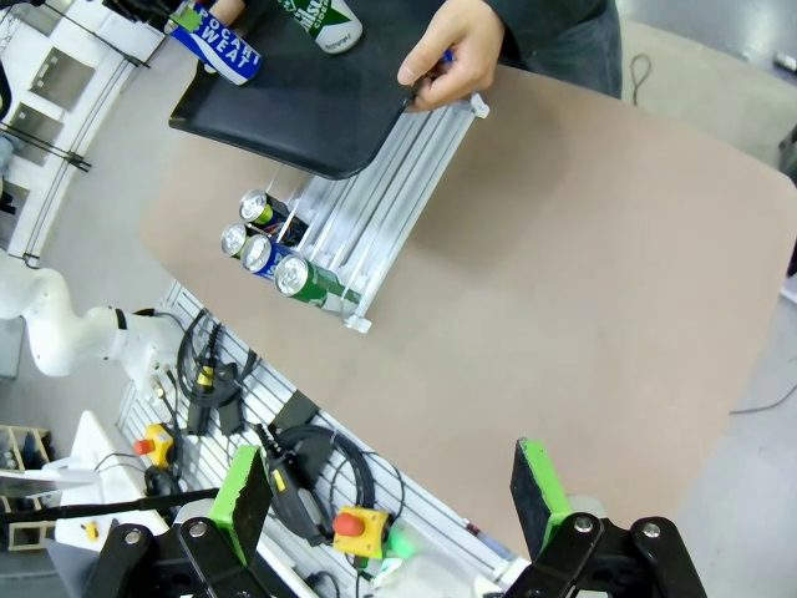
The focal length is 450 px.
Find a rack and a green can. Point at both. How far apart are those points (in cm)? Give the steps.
Rack: at (361, 217), depth ≈ 67.1 cm
Green can: at (314, 285), depth ≈ 53.6 cm
Difference across the image ≈ 11.9 cm
Depth difference = 67.1 - 53.6 = 13.5 cm
Distance = √(difference across the image² + depth difference²) = √(11.9² + 13.5²) = 18.0 cm
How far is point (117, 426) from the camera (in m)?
1.093
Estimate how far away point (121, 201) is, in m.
2.769
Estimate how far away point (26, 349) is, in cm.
337.6
